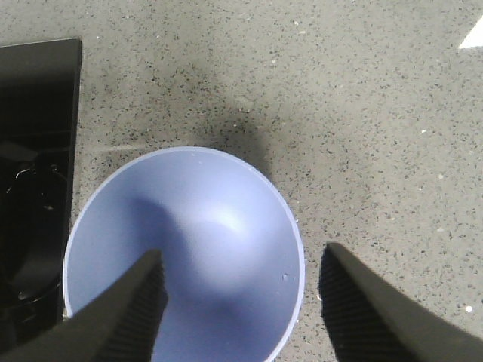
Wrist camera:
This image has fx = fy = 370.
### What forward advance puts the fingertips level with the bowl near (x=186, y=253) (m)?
About 0.152m.

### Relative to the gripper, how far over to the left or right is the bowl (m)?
Around 0.044m to the left.

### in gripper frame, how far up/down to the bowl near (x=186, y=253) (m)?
Go 0.090m down.

